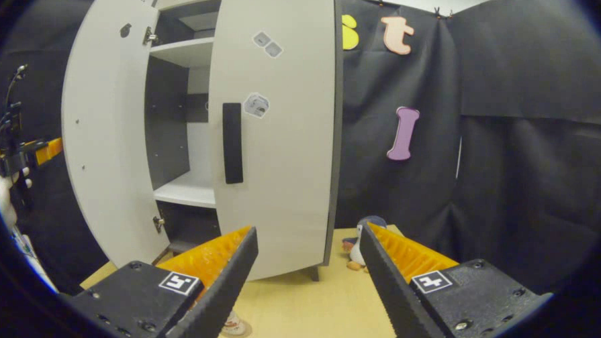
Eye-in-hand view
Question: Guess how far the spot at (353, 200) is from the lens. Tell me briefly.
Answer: From the lens, the spot at (353, 200) is about 104.7 cm away.

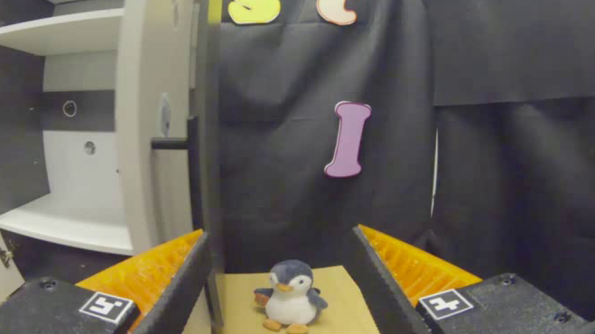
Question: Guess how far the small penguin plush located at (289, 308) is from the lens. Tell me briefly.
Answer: From the lens, the small penguin plush located at (289, 308) is about 65.7 cm away.

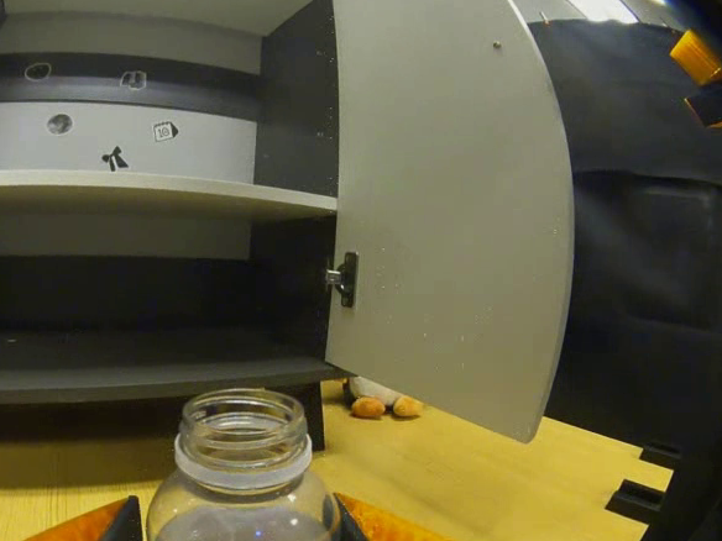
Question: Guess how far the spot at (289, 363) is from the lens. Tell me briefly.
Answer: From the lens, the spot at (289, 363) is about 39.4 cm away.

